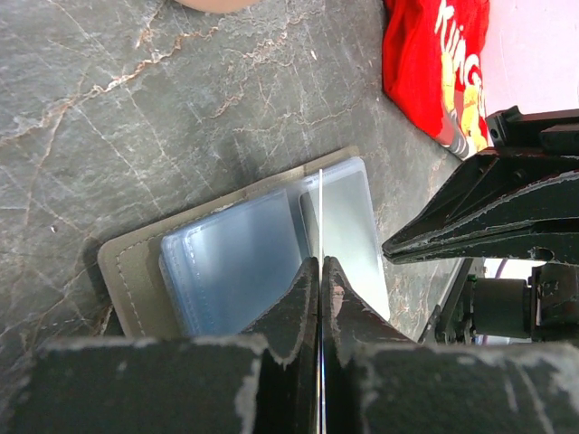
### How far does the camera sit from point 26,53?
I'd estimate 10.1 cm.

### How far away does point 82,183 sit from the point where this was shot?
The depth is 10.9 cm.

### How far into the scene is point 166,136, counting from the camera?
The camera is 13.1 cm from point 166,136.

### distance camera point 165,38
Roughly 13.2 cm.

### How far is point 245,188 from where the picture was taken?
15.6 cm from the camera.

